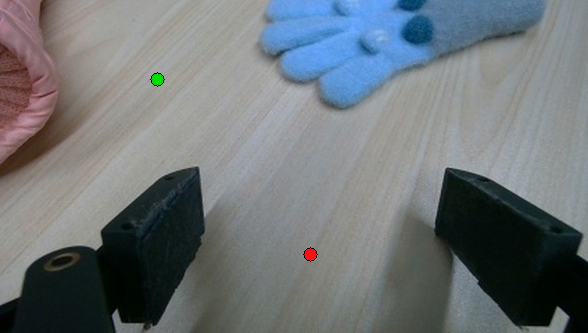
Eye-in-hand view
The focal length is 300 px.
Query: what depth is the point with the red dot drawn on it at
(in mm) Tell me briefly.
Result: Close to 100 mm.
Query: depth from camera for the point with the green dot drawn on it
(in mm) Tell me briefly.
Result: Around 136 mm.
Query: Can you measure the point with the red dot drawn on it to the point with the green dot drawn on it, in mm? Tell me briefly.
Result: About 102 mm apart.
